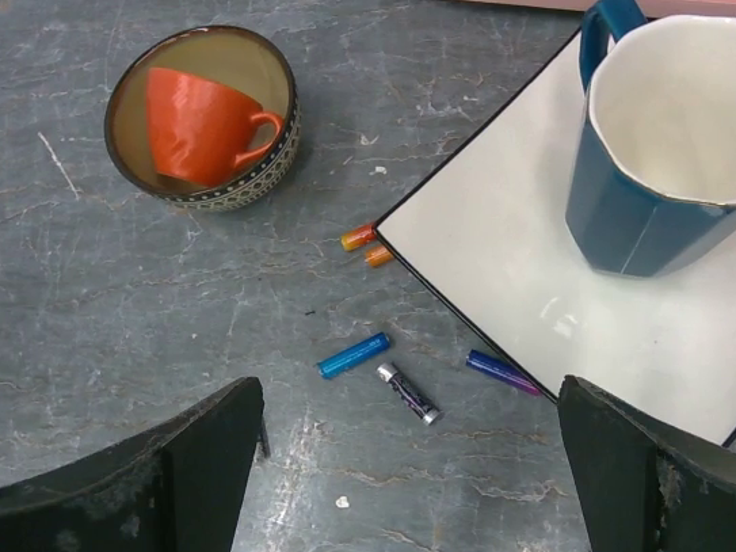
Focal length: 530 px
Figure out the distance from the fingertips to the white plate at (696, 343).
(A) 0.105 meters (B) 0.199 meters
(B)
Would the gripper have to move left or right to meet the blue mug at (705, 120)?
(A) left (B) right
(B)
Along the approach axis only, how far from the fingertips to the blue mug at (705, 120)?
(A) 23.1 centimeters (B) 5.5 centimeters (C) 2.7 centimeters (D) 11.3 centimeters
(D)
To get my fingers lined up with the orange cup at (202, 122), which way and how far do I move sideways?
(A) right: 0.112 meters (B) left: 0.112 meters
(B)
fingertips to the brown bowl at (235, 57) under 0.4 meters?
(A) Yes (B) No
(A)
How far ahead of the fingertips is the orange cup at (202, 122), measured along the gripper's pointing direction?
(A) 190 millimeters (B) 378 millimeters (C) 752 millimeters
(A)
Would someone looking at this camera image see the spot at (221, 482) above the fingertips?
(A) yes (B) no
(B)
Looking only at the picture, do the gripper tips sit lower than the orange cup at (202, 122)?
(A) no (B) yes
(B)
